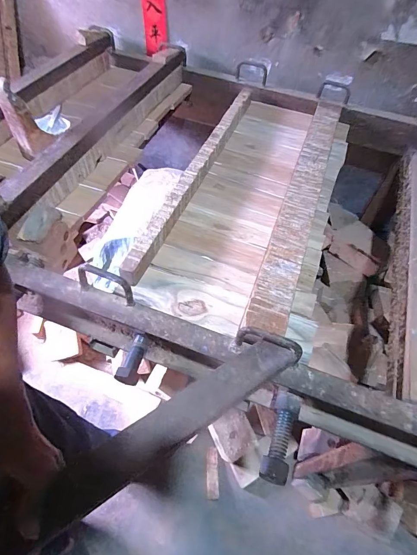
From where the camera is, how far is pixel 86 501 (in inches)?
16.02

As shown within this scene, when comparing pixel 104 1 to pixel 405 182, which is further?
pixel 104 1

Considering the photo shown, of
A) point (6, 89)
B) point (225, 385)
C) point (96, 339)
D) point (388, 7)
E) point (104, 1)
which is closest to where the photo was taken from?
point (225, 385)

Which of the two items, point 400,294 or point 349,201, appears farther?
point 349,201

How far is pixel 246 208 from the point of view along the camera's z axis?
909 millimetres

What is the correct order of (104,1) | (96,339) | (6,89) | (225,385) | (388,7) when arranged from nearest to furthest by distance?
(225,385)
(96,339)
(6,89)
(388,7)
(104,1)

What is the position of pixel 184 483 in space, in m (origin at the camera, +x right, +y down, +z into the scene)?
(-0.081, 0.695, 1.110)

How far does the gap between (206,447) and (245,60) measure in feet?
4.885

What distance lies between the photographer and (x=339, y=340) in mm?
1272

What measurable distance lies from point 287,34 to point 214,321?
113.6cm

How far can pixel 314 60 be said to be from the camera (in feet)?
4.122

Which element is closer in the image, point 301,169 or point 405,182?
point 301,169

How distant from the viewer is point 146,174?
169.2cm

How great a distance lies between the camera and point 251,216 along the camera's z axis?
89.0 cm

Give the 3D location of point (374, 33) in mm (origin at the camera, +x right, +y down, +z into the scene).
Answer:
(562, -828, 1115)

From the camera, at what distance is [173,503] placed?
108.0 cm

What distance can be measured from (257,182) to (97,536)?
1.194 metres

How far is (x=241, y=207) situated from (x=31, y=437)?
71.1 centimetres

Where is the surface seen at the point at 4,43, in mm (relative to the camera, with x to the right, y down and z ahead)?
(-953, -1094, 1539)

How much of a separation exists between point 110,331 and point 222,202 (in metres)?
0.460

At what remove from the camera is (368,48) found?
1.152 meters

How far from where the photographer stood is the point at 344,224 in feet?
4.897

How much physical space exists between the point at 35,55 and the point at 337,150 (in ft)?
4.876
